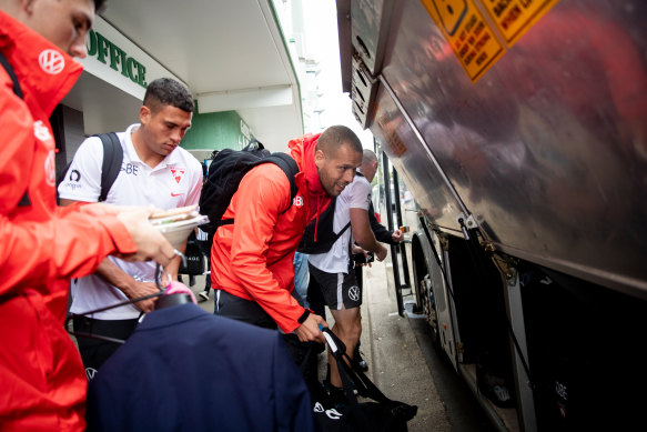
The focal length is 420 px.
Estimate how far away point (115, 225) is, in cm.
75.1
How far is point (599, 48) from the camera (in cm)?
65.5
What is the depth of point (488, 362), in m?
1.705
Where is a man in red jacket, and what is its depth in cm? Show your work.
Pixel: (277, 232)
Edge pixels: (240, 319), (333, 126)
Span in pixels = √((333 - 240)² + (319 - 126)²) = 214 px
Real span ≈ 77.1 cm
Depth = focal length · real span / span in pixels = 420 · 77.1 / 214 = 151.3 cm
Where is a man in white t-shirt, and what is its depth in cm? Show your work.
Pixel: (132, 187)
Edge pixels: (88, 375), (168, 80)
Span in pixels = √((168 - 88)² + (375 - 80)²) = 306 px
Real span ≈ 103.4 cm
Depth = focal length · real span / span in pixels = 420 · 103.4 / 306 = 141.9 cm
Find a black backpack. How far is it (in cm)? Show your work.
Pixel: (233, 176)
Edge pixels: (200, 206), (280, 152)
Span in pixels = √((280 - 200)² + (206 - 152)²) = 97 px
Real span ≈ 36.7 cm
Depth = focal length · real span / span in pixels = 420 · 36.7 / 97 = 158.9 cm
